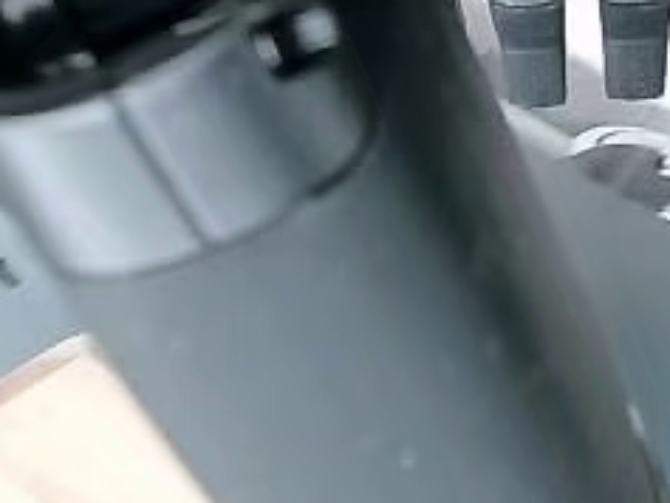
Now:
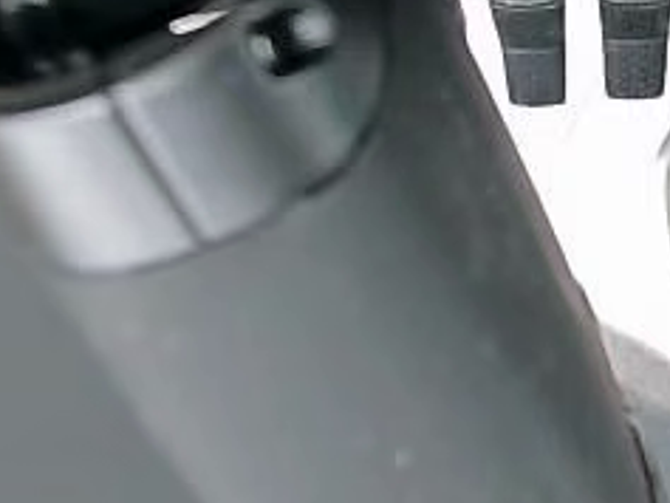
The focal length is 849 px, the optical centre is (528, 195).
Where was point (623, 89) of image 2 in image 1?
on the gripper
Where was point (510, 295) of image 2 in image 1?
on the gripper
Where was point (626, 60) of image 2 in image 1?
on the gripper
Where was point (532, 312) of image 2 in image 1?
on the gripper
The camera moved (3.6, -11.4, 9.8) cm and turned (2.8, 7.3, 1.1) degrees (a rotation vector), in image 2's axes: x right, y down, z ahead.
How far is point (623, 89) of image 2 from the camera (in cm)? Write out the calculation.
In image 1: it moves with the camera, so can't triangulate
Estimated depth ≈ 19.6 cm
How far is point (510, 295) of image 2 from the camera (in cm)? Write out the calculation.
In image 1: it moves with the camera, so can't triangulate
Estimated depth ≈ 7.3 cm
